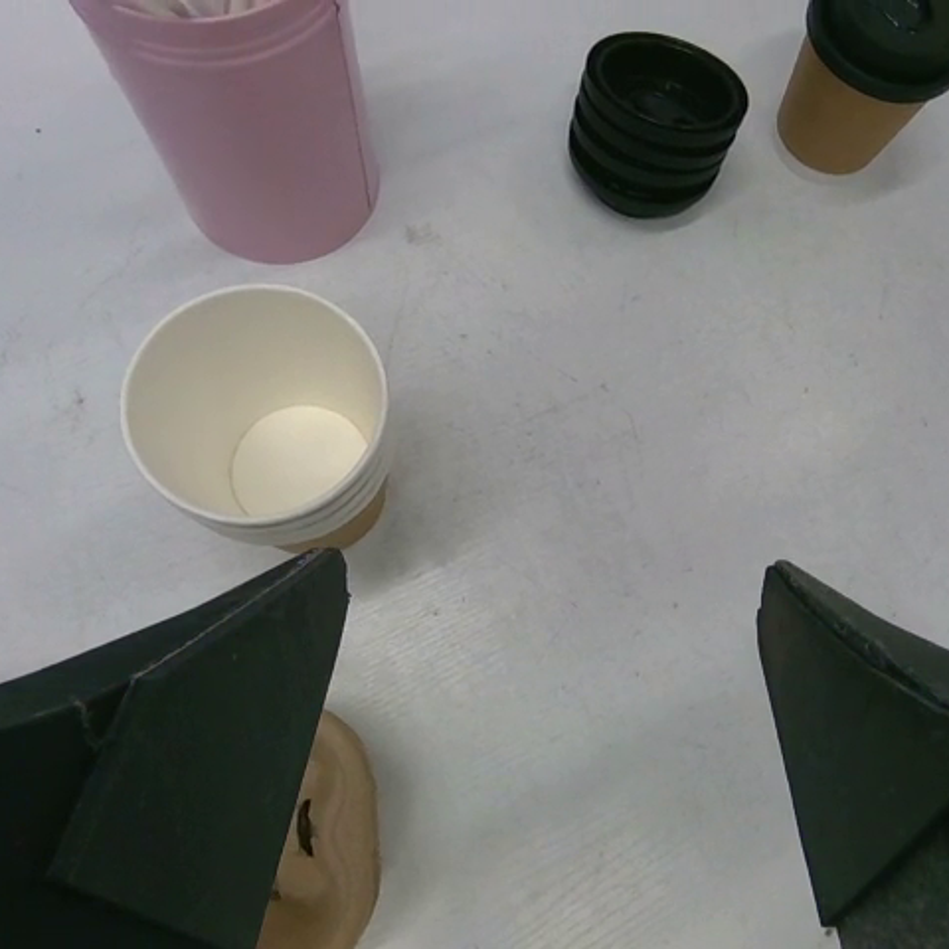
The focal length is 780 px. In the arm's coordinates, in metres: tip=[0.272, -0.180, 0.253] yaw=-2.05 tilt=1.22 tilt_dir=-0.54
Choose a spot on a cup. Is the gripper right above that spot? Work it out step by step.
Cup: at (876, 58)
Spot straight below the gripper: (499, 676)
Error right in the picture ≈ 0.174 m
Error up in the picture ≈ 0.297 m
Picture right, in the arm's axes = (cos(yaw), sin(yaw)) = (cos(-2.05), sin(-2.05)) = (-0.461, -0.887)
Picture up, in the arm's axes = (-sin(yaw), cos(yaw)) = (0.887, -0.461)
Move = error right * picture right + error up * picture up = 0.174 * (-0.461, -0.887) + 0.297 * (0.887, -0.461) = (0.183, -0.291) m
Target = tip + move = (0.272, -0.180) + (0.183, -0.291) = (0.455, -0.471) m
Distance to move = sqrt(0.183^2 + (-0.291)^2) = 0.344 m
Lined up (within 0.02 m)? 0.344 >= 0.02, so no
